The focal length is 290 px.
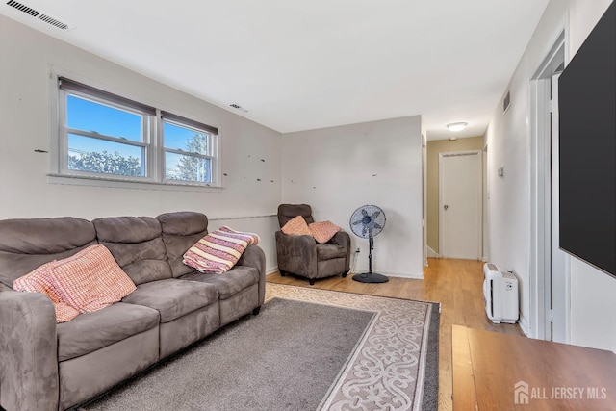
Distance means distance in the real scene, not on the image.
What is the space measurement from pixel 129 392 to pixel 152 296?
551 millimetres

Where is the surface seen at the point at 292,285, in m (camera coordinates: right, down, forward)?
(-0.21, 1.04, 3.83)

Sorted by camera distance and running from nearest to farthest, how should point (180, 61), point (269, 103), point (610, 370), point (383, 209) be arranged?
point (610, 370) < point (180, 61) < point (269, 103) < point (383, 209)

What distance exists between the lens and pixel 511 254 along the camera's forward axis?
2947 millimetres

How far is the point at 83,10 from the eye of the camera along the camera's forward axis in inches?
75.4

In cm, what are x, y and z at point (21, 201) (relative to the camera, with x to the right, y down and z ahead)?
(-202, -3, 207)

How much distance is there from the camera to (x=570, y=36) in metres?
1.50

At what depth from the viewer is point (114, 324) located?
5.29 ft

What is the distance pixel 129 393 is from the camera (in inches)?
65.1

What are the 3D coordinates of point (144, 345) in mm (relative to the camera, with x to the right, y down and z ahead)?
(-980, 839, 1764)

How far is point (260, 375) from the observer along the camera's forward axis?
1.81 meters

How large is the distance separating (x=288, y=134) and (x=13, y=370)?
4445 mm

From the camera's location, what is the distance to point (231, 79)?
9.74 feet

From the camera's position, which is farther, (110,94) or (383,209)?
(383,209)

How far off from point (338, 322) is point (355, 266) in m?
2.06

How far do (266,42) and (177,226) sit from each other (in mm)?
1841

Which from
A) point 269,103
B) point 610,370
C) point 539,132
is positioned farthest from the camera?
point 269,103

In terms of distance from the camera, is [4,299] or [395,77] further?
[395,77]

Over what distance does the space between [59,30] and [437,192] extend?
230 inches

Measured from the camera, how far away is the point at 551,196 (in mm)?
2076

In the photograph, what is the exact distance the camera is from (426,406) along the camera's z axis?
59.7 inches

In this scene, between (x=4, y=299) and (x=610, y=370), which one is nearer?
(x=610, y=370)

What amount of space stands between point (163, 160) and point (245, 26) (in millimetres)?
1691
